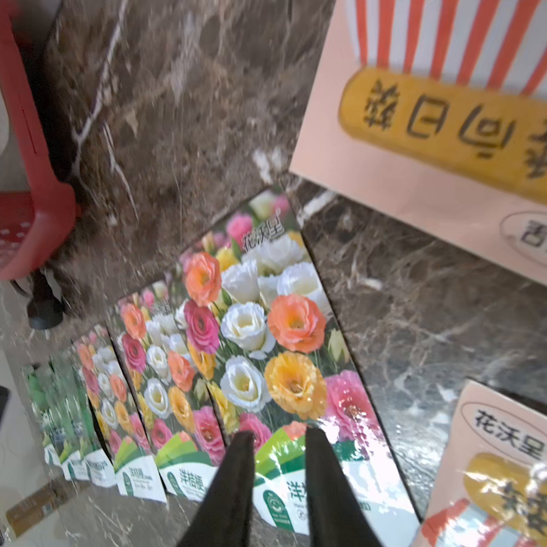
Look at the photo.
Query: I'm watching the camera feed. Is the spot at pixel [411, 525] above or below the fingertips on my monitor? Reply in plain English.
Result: The spot at pixel [411, 525] appears below the fingertips in the photo.
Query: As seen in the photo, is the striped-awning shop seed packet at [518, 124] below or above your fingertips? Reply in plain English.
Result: In the photo, the striped-awning shop seed packet at [518, 124] is above the fingertips.
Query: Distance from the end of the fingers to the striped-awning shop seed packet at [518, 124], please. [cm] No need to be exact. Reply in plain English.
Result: From the end effector fingertips to the striped-awning shop seed packet at [518, 124] it is 11 cm.
